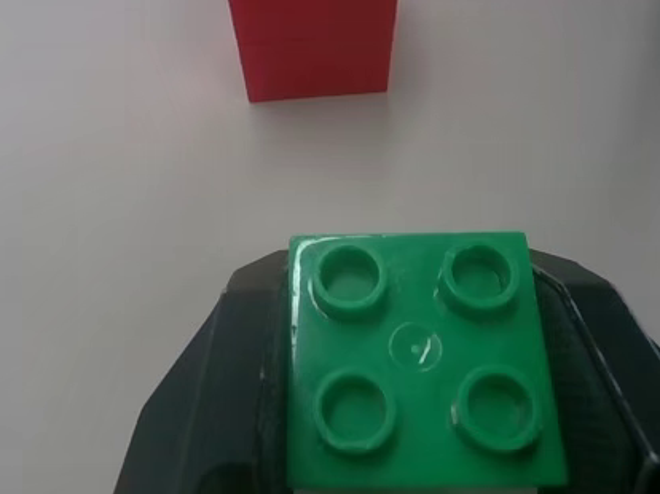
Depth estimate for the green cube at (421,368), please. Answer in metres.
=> ~0.073 m.
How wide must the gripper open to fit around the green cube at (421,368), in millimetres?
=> ~30 mm.
